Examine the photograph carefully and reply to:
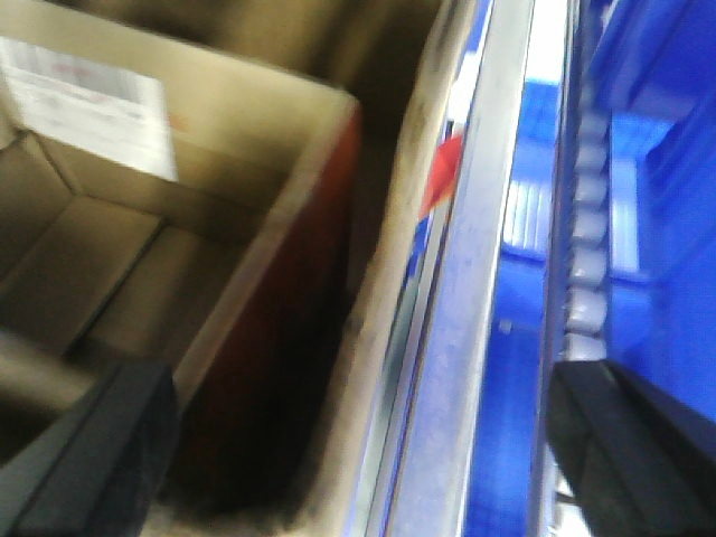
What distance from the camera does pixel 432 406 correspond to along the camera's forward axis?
0.291 m

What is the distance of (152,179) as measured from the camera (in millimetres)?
341

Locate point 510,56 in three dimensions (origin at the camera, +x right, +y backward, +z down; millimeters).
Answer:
(123, -448, -157)

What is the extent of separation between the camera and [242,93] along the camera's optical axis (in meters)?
0.256

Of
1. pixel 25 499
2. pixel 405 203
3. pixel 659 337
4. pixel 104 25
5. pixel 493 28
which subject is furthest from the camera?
pixel 493 28

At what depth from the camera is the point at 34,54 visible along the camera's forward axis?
27.3cm

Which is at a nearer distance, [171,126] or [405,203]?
[405,203]

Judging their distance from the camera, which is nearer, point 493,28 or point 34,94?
point 34,94

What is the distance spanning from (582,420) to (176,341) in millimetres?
286

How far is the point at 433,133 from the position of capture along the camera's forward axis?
16.4 centimetres

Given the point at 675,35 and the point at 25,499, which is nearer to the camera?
the point at 25,499

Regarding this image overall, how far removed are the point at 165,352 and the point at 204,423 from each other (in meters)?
0.146

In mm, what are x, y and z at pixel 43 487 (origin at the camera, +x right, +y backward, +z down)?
(-40, -71, 30)

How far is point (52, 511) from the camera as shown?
6.8cm

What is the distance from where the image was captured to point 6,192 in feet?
1.146

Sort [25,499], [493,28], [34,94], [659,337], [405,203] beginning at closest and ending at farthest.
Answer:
[25,499] → [405,203] → [34,94] → [659,337] → [493,28]

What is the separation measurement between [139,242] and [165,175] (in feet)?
0.207

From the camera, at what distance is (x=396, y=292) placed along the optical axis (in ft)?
0.471

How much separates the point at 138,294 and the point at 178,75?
0.153 meters

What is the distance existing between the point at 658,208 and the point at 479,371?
0.717ft

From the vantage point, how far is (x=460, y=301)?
32.7 cm

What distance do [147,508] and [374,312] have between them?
0.062 m

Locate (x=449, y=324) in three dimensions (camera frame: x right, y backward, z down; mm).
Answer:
(53, -319, 43)
